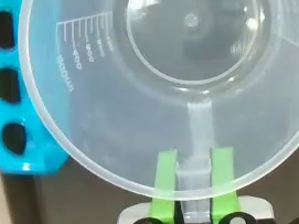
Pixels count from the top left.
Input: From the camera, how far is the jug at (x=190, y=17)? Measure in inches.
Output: 7.9 in
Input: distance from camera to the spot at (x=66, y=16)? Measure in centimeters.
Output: 12.9 cm
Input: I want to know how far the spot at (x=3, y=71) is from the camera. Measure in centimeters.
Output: 26.4 cm
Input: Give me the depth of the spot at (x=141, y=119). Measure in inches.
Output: 6.3 in
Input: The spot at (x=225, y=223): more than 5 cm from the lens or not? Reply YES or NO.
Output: YES
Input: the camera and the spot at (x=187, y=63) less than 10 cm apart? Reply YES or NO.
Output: NO
